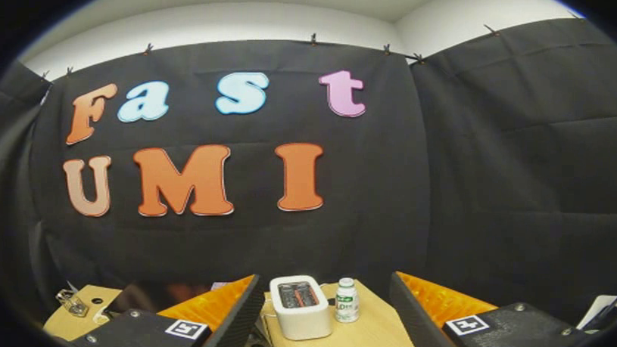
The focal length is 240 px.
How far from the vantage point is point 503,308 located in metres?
0.061

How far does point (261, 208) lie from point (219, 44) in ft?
3.129

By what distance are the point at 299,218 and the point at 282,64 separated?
0.837m

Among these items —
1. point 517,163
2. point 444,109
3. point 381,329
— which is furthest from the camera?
point 444,109

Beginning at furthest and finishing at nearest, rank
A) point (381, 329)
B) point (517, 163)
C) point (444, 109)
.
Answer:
1. point (444, 109)
2. point (517, 163)
3. point (381, 329)

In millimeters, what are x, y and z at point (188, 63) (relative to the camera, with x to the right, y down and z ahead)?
(-591, -619, 955)

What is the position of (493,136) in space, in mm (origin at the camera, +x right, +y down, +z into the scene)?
(926, -236, 959)

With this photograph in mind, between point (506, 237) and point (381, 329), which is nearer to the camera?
point (381, 329)

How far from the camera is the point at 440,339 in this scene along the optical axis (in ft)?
0.199

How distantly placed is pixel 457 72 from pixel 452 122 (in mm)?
366

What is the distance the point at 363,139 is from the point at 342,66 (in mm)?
478

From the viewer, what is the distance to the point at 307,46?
1.139 metres

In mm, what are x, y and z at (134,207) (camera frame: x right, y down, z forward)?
(-745, 149, 827)

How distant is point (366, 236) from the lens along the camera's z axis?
1077mm

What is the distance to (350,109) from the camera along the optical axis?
114.3 centimetres

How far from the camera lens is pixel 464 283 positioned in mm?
1012

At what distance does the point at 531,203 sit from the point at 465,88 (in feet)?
2.647

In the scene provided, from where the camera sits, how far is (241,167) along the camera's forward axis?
96.2 centimetres

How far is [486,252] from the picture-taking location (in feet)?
3.068

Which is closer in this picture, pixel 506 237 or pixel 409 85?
pixel 506 237

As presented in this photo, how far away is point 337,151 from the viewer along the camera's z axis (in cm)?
108.8

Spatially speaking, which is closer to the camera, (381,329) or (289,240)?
(381,329)

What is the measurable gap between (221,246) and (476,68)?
5.404 feet
